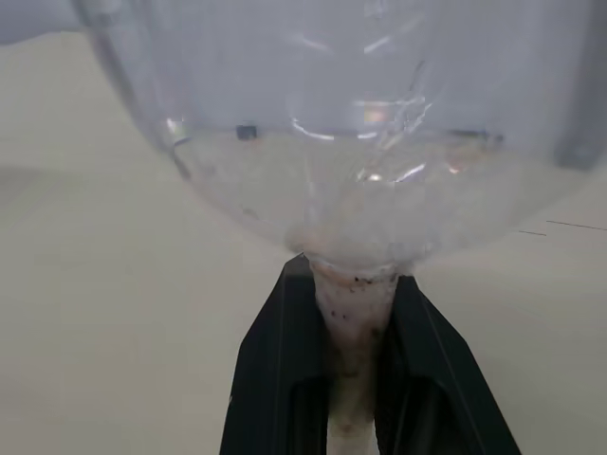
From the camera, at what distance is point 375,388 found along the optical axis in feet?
0.23

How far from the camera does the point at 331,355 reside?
65 millimetres

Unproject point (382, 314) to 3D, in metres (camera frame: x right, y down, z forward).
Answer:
(0.014, 0.015, 0.064)

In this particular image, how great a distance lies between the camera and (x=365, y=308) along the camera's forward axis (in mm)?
63

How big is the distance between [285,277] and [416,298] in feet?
0.08

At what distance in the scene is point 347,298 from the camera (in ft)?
0.21

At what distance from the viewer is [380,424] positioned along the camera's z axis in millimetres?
69

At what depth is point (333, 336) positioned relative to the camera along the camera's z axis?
6.5cm

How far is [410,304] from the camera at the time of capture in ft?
0.22

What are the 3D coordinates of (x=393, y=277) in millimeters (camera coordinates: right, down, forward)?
(17, 9, 66)

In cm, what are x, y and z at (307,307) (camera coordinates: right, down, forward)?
(0.2, 1.4, 6.5)

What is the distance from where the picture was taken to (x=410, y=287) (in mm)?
69

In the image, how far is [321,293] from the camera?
6.5cm
